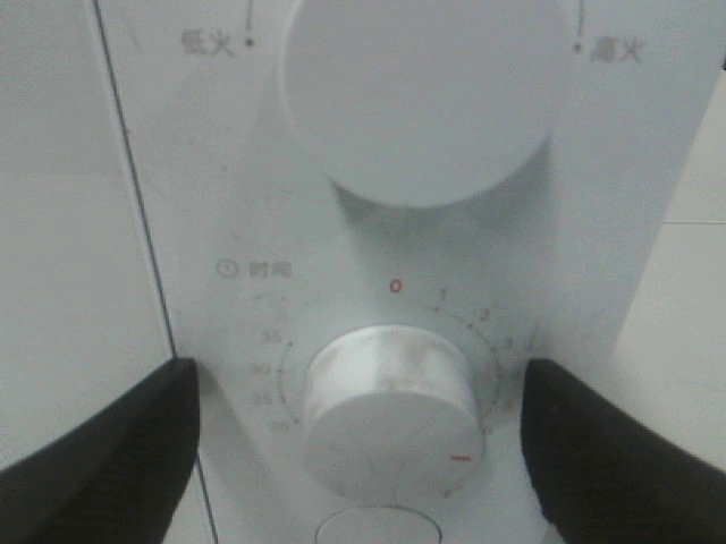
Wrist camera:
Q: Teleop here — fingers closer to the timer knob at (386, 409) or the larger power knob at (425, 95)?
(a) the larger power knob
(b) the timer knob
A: b
